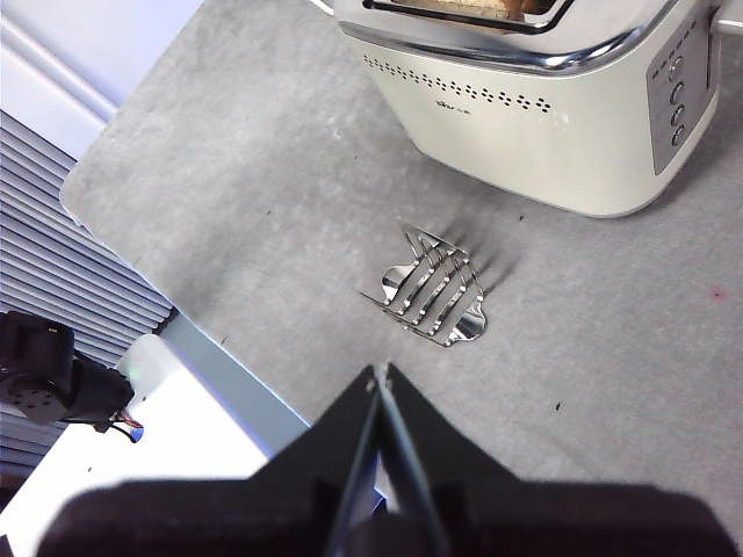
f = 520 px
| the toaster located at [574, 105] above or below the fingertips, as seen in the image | Above. |
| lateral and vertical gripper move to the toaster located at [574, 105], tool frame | 0.110 metres right, 0.055 metres up. |
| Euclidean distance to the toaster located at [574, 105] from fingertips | 0.245 metres. |
